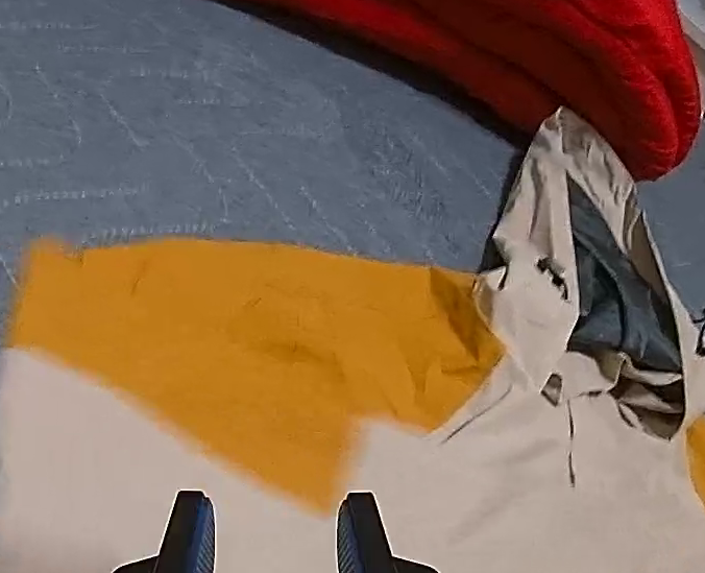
<question>Where along the depth axis is the spot at (147, 216), counting from the camera?
[A] 376 millimeters
[B] 538 millimeters
[C] 771 millimeters
[D] 1104 millimeters</question>
<answer>[A] 376 millimeters</answer>
<question>What distance is the spot at (629, 317) from the camera at?
[A] 458 millimeters
[B] 1106 millimeters
[C] 294 millimeters
[D] 711 millimeters</question>
<answer>[A] 458 millimeters</answer>
<question>Check whether the distance from the camera to the spot at (7, 245) exceeds 200 millimeters.
[A] No
[B] Yes</question>
<answer>[B] Yes</answer>
<question>In terms of distance to the camera, which is greater: the spot at (90, 279) or the spot at (481, 405)?
[A] the spot at (481, 405)
[B] the spot at (90, 279)</question>
<answer>[A] the spot at (481, 405)</answer>
<question>What's the distance to the spot at (130, 293) from the camera position?
[A] 681 millimeters
[B] 154 millimeters
[C] 324 millimeters</question>
<answer>[C] 324 millimeters</answer>
<question>Estimate depth: the spot at (648, 373).
[A] 452 millimeters
[B] 236 millimeters</question>
<answer>[A] 452 millimeters</answer>
<question>Compute the norm of the vector from the spot at (147, 216) to the spot at (481, 405).
[A] 612 millimeters
[B] 378 millimeters
[C] 234 millimeters
[D] 144 millimeters</question>
<answer>[C] 234 millimeters</answer>
